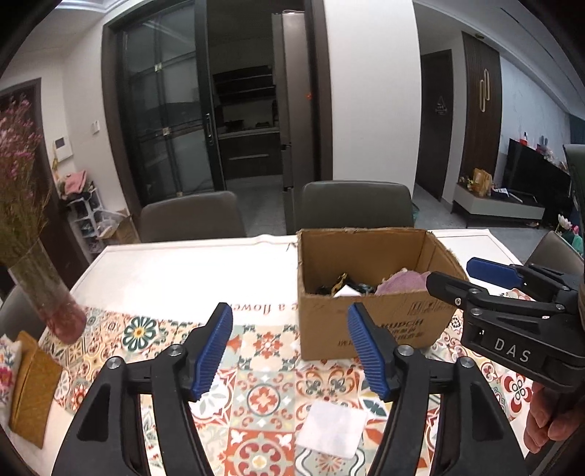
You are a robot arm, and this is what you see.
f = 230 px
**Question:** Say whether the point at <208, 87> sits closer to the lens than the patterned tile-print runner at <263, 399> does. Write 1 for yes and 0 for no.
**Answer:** 0

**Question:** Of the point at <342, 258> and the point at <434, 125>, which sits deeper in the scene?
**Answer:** The point at <434, 125>.

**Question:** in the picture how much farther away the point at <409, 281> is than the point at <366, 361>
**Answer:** Roughly 200 mm.

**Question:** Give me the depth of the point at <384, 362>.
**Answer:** Roughly 74 mm.

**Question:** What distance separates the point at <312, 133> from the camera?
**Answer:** Roughly 1345 mm.

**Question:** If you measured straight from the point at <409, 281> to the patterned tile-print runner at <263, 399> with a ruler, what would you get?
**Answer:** Roughly 271 mm.

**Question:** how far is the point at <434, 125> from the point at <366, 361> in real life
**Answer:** Roughly 3414 mm.

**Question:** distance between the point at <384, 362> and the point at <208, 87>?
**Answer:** Roughly 1537 mm.

